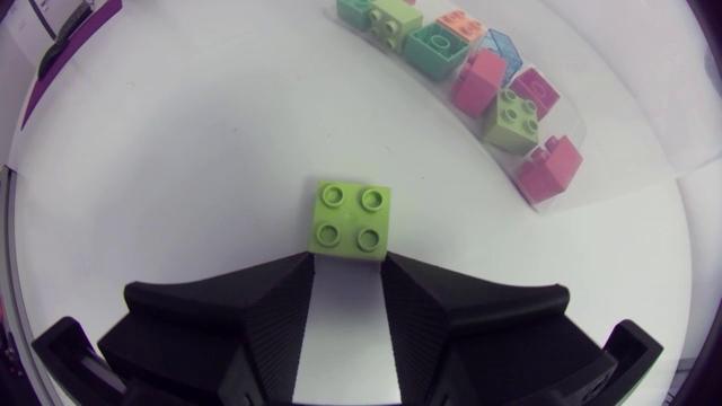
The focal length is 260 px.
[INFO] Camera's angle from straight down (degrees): 17
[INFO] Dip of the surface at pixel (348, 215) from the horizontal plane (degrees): 5
